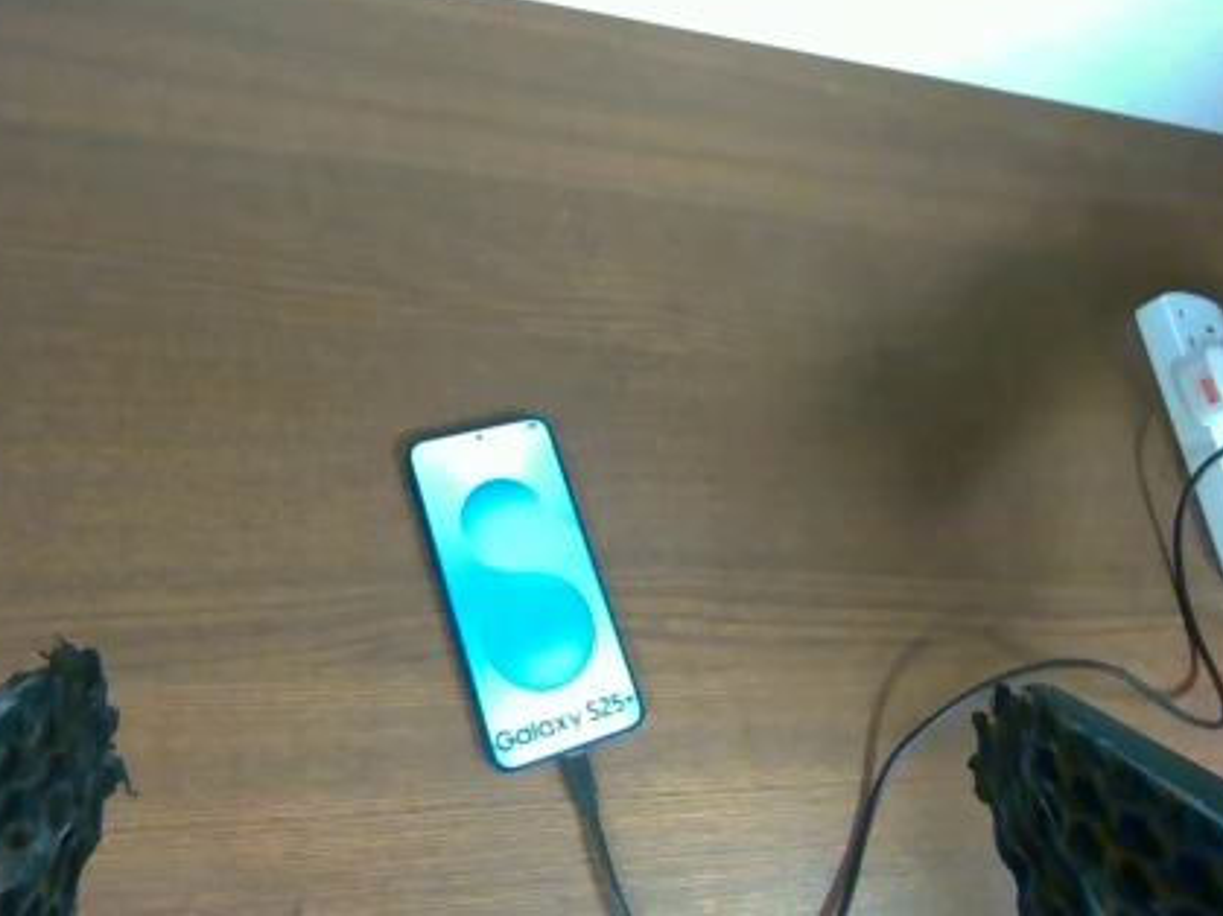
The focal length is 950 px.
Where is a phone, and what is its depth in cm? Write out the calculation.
Position in the image: (515, 561)
Endpoints: (471, 429), (571, 749)
Size in the image = √((571 − 471)² + (749 − 429)²) = 335 px
True size ≈ 15.8 cm
Distance from the camera = focal length × true size ÷ size in the image = 950 × 15.8 ÷ 335 = 44.8 cm
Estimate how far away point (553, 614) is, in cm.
44.9
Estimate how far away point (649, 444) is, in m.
0.510
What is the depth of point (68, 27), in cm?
50.7
